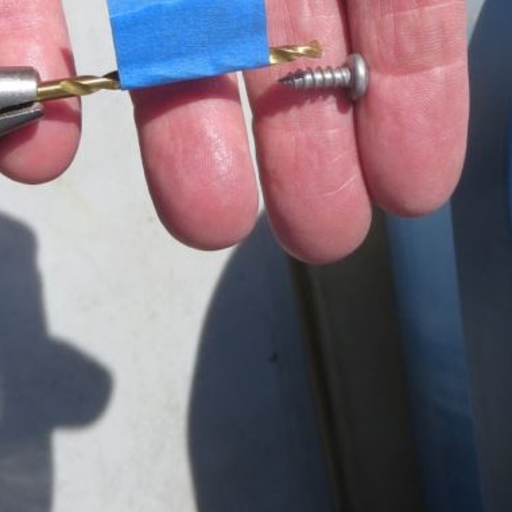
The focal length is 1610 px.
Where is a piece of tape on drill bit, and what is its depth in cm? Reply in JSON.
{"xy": [186, 18], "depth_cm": 25.7}
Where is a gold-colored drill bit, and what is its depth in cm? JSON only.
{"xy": [116, 81], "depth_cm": 25.6}
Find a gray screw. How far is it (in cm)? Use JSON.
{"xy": [332, 78], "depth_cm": 26.7}
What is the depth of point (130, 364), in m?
0.307
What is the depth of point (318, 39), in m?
0.280
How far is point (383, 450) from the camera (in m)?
0.311
